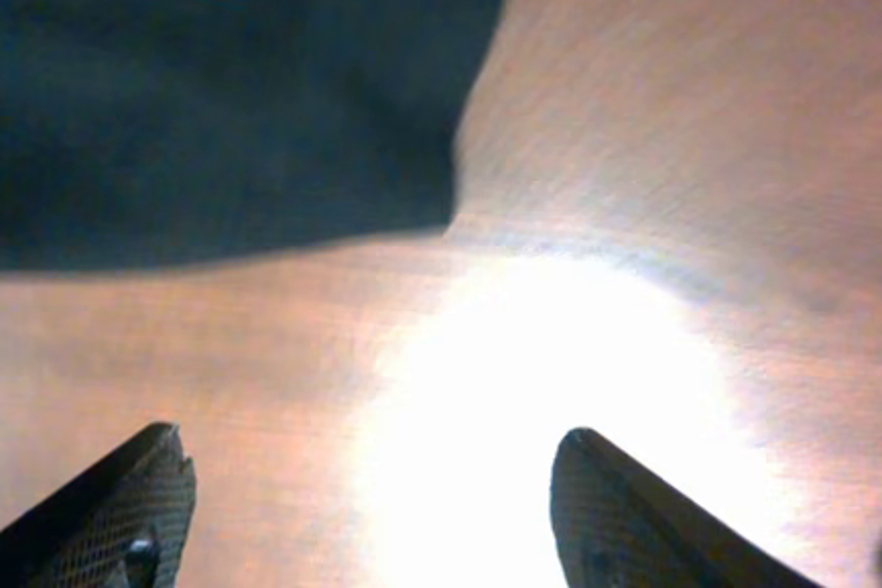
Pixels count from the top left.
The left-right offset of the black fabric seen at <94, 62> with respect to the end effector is 0.09 metres left.
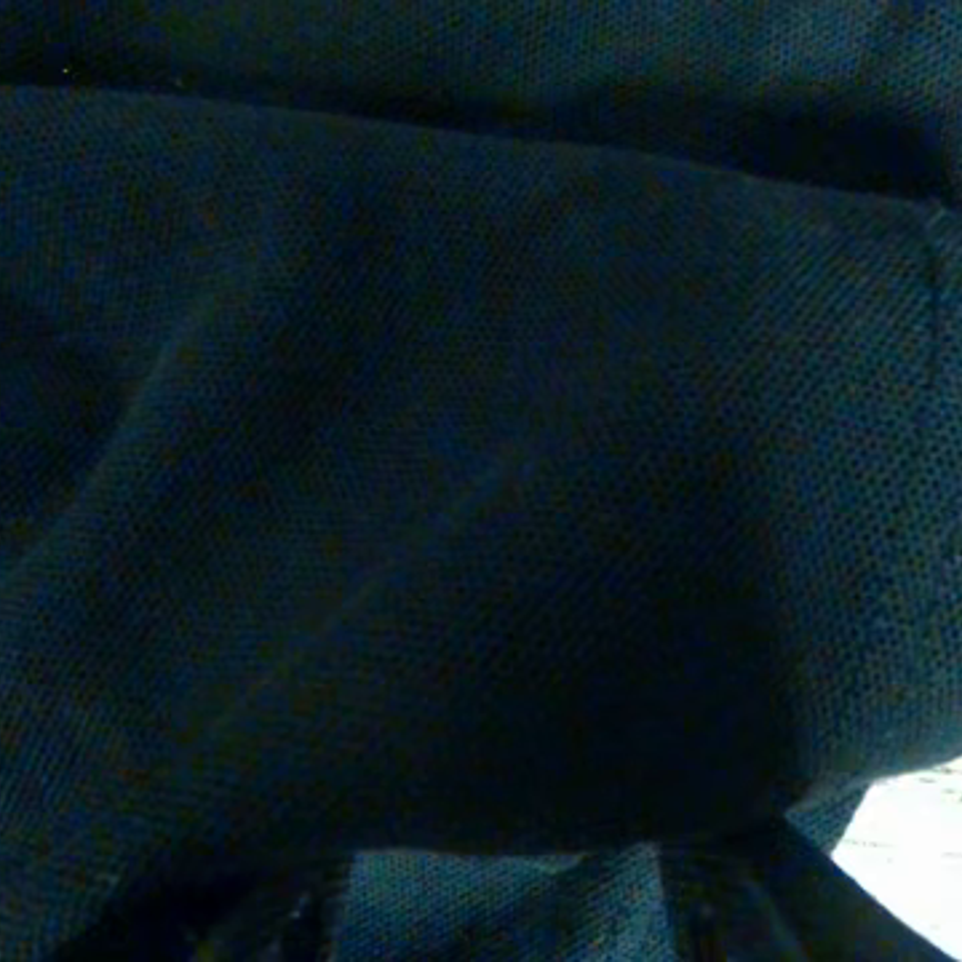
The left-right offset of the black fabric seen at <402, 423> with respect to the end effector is 0.01 metres left.
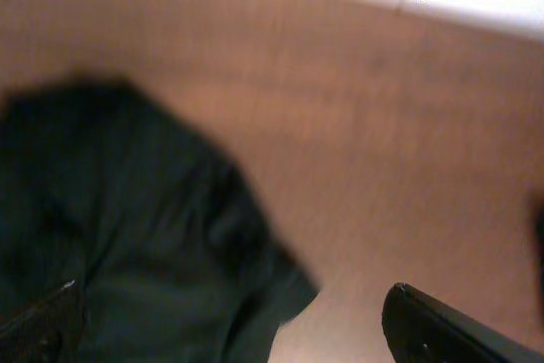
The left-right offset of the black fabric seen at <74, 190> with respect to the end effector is 0.13 metres left.
